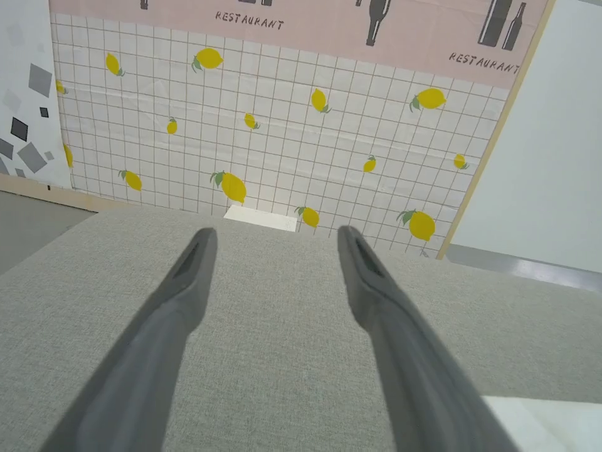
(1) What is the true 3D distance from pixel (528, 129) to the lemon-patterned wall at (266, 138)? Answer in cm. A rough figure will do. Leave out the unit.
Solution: 81
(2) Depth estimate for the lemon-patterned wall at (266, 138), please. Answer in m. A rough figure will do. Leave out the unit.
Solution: 0.86
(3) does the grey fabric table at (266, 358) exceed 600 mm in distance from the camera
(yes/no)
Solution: no
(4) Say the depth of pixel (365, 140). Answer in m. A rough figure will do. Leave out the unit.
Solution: 0.86
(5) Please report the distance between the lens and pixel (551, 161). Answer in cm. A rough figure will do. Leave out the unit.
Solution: 104
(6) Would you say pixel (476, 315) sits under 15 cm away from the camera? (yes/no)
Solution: no
